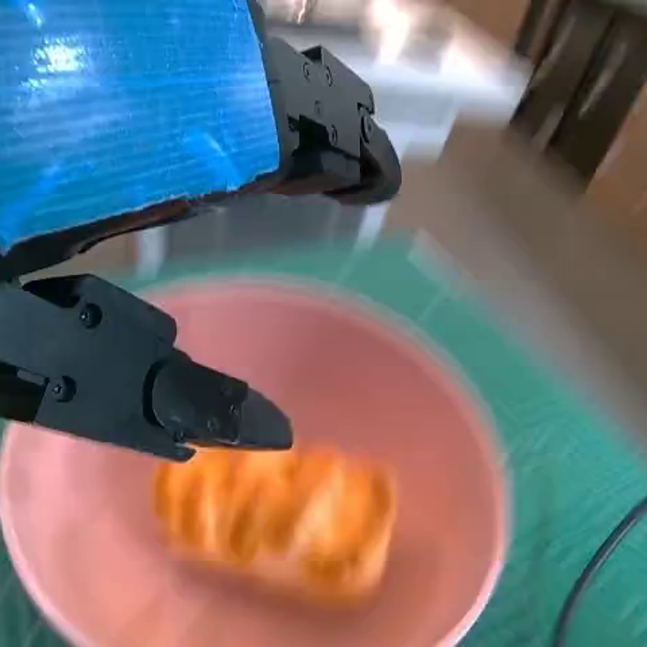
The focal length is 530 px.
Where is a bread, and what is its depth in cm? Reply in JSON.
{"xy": [298, 522], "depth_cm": 21.2}
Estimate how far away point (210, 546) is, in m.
0.21
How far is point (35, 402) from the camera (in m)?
0.08
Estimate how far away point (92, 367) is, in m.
0.09
